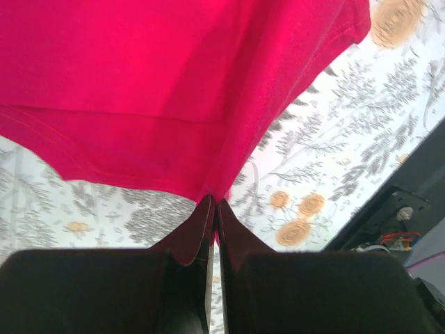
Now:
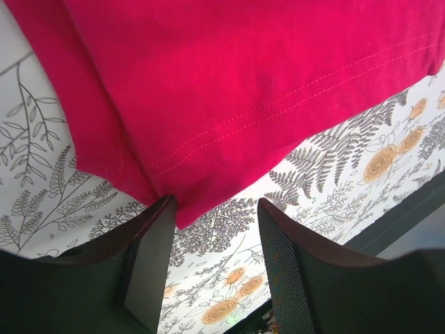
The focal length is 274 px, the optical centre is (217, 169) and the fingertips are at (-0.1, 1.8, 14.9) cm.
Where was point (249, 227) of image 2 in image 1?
[253, 156]
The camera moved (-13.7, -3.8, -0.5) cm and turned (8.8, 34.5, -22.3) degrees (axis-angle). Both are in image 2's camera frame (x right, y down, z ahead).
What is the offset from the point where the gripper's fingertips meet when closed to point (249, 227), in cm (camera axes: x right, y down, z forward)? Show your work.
In image 1: (253, 156)
Lens distortion: small
Without the rotation = (253, 156) rotated by (-8.8, -34.5, 22.3) degrees = (75, 180)
Shift in x = 75 − 249 = -174 px
Pixels from centre = 75 − 217 = -142 px
Depth = (focal length × move right − pixels from centre × move ahead) / shift = (274 × (-13.7) − (-142) × (-0.5)) / (-174) = (-3753.8 − 71) / (-174) = -3824.8 / (-174) = 22.0 cm
Right of the camera = (x − centre x) × depth / focal length = (249 − 217) × 22.0 / 274 = 2.6 cm
Down from the camera = (y − centre y) × depth / focal length = (227 − 169) × 22.0 / 274 = 4.7 cm
Offset = (right, down, depth) − fingertips = (2.6, 4.7, 22.0) − (-0.1, 1.8, 14.9) = (2.7, 2.9, 7.1) cm
Between the fingers? no
